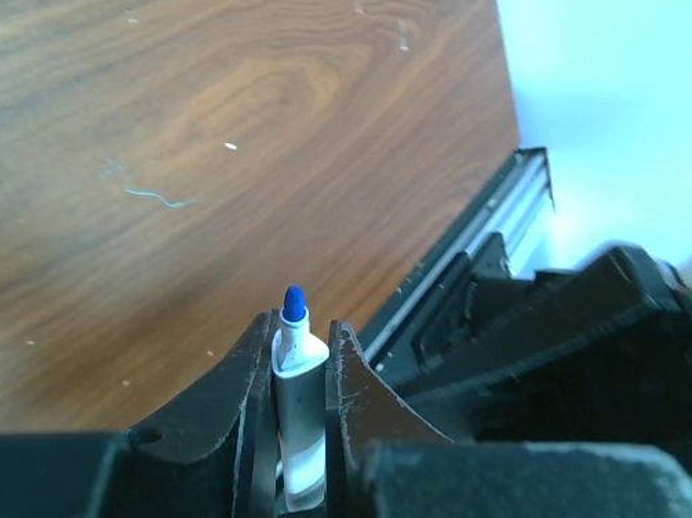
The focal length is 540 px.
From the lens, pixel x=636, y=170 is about 0.659 metres away.
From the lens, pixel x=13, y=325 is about 0.205 metres away.
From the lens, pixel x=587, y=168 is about 0.689 metres away.
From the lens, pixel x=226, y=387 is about 0.094 metres away.
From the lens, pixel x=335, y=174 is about 0.363 metres away.
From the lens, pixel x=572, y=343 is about 0.148 metres away.
